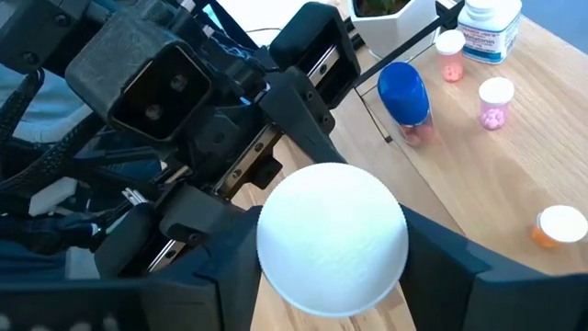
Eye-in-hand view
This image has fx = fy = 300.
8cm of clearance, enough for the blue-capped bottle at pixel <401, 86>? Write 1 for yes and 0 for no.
1

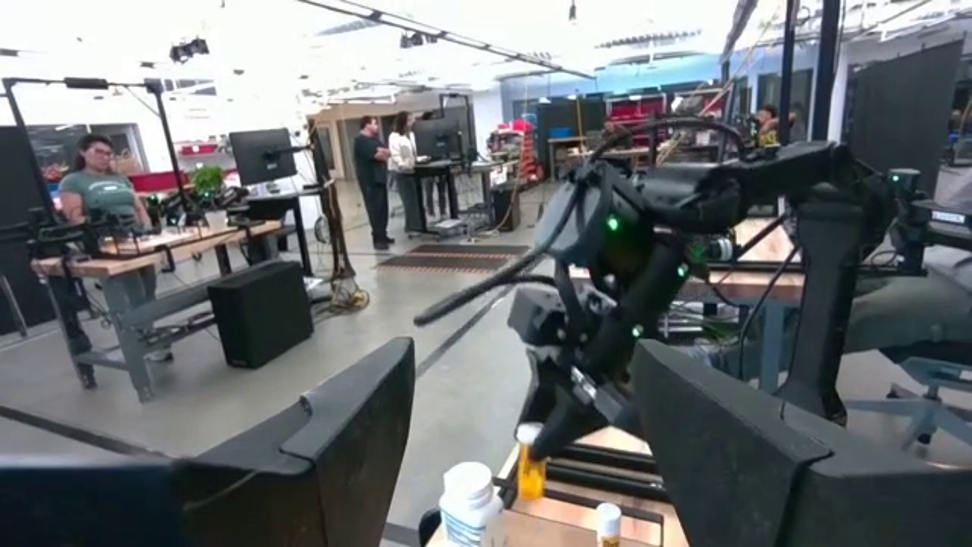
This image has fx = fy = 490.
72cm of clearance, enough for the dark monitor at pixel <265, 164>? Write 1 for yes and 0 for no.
1

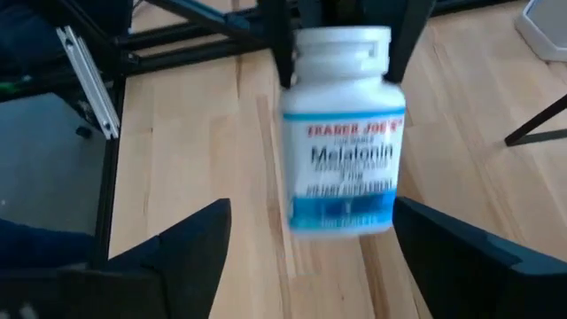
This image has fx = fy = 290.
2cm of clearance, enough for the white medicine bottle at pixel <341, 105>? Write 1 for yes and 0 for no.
0

